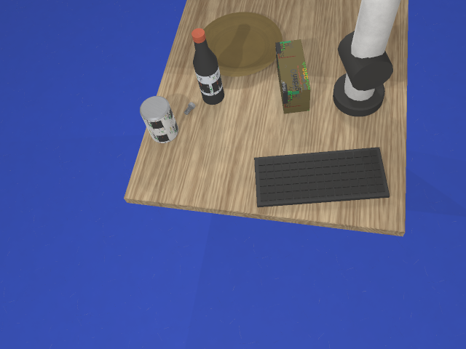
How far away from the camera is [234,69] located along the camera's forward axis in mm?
1296

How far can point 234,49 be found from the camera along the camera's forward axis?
133.6 cm

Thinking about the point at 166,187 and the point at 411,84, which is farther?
the point at 411,84

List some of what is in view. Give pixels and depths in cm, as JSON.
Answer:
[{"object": "keyboard", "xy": [320, 177], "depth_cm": 109.6}, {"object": "can", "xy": [159, 119], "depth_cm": 112.2}]

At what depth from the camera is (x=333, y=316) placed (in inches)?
73.45

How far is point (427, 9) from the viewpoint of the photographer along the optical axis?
2586mm

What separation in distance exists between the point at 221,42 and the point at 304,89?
0.350 metres

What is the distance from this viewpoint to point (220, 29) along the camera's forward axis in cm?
137.1

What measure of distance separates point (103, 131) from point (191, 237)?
2.574 ft

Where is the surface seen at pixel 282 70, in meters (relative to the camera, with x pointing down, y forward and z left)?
(-0.259, 1.170, -0.123)

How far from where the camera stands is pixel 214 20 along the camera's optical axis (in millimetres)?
1373

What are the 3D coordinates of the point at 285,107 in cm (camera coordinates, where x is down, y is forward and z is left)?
(-17.1, 119.0, -13.4)

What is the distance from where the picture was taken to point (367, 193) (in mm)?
1066

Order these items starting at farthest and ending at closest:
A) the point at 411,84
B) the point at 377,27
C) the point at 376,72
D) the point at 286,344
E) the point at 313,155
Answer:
the point at 411,84
the point at 286,344
the point at 313,155
the point at 376,72
the point at 377,27

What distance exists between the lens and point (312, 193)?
1.079m

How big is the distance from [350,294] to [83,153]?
4.790ft

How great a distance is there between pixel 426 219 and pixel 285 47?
1.185 m

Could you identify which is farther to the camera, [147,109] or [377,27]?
[147,109]
